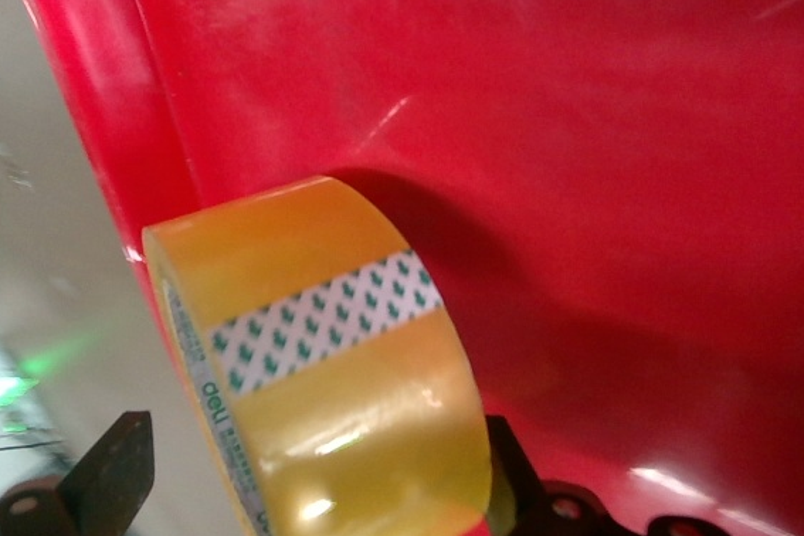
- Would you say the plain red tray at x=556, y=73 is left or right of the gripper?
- right
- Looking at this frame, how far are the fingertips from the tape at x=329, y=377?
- 6 cm
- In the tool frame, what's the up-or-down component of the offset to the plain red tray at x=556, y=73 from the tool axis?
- 10 cm up
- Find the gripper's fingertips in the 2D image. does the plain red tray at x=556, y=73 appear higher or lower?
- higher
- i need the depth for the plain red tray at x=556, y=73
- 11 cm
